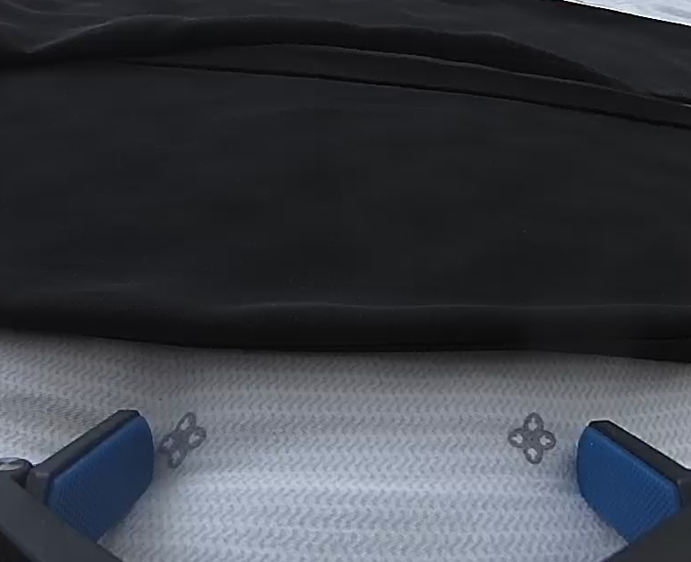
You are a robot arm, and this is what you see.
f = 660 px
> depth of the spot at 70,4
38.6cm
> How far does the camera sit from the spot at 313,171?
24.5cm
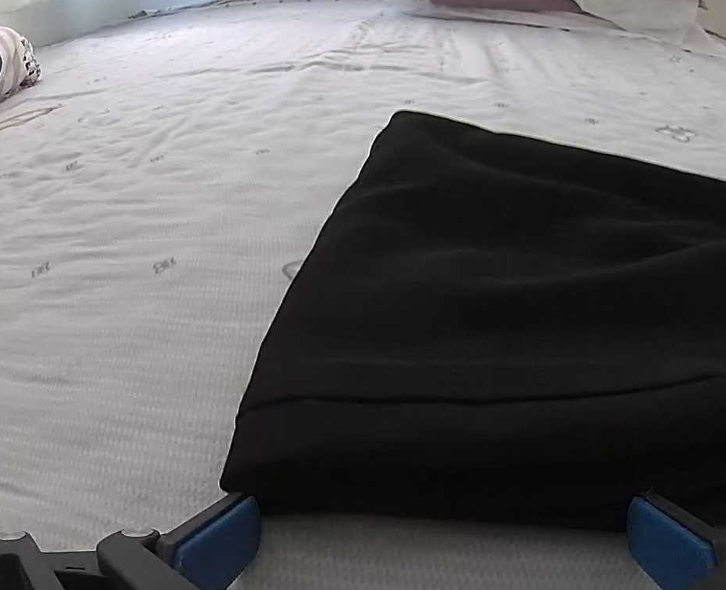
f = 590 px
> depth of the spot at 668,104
59.0cm
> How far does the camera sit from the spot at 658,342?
19.1cm
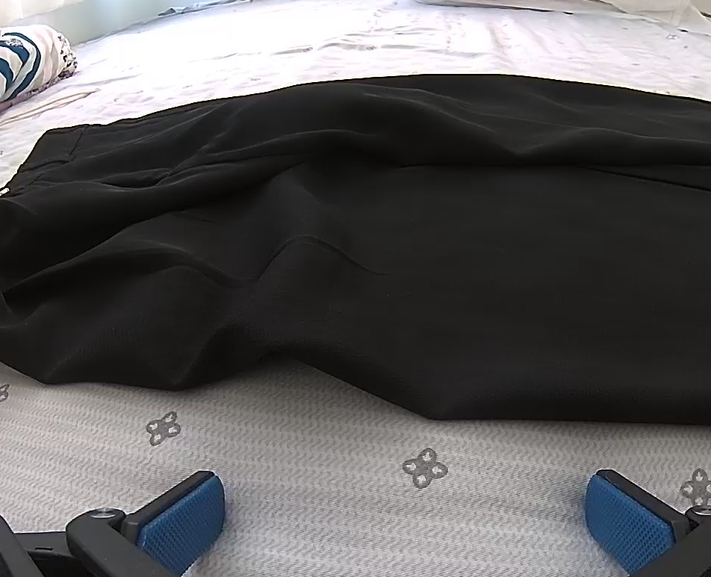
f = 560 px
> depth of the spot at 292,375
19.1cm
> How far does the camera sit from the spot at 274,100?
33.8cm
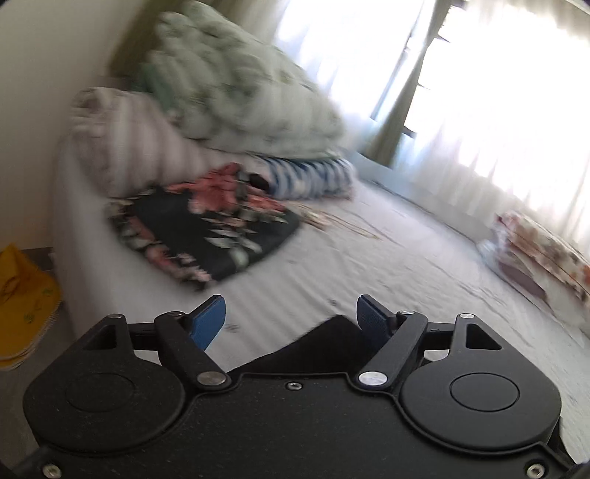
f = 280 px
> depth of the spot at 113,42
46.4cm
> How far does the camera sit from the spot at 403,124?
160.5cm
